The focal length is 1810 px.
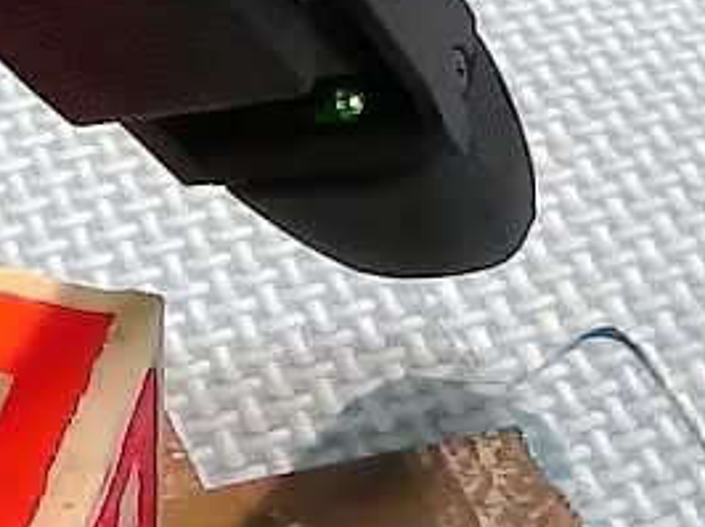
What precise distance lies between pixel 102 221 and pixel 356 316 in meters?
0.031

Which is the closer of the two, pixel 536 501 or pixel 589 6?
pixel 536 501

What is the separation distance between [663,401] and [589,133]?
0.045 metres

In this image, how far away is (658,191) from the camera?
21.5 centimetres

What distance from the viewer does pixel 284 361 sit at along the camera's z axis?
7.44 inches

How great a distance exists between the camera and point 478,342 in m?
0.193

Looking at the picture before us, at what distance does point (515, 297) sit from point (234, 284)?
31 mm

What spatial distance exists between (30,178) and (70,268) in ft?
0.054

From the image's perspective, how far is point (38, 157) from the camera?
0.211 m

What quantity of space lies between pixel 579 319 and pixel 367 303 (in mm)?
23

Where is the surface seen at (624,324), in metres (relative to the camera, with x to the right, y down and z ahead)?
(0.030, 0.006, 0.197)

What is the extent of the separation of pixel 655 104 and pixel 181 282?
0.228ft

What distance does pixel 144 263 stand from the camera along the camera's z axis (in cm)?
19.8

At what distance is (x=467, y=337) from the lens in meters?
0.194

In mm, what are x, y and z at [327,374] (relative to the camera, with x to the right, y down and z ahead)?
(-3, 12, 188)

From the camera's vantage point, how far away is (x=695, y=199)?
0.214 meters

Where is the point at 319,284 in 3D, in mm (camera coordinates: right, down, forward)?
(-4, 2, 199)

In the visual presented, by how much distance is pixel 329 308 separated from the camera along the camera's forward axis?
196mm

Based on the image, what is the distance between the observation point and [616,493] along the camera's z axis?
17.9 cm
